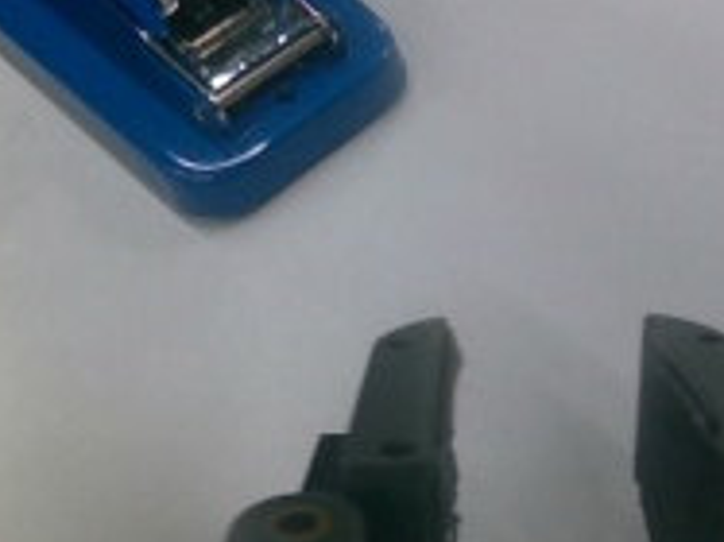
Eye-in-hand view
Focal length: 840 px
Find the distance between the spot at (671,222) and the spot at (362,222). (Unit: centimeters) Format: JSON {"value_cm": 5.3}
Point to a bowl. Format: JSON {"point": null}
Distance of the spot at (594,307) from the lens, in centimeters? Format: JSON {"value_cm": 13.3}
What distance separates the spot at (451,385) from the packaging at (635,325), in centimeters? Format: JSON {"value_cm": null}
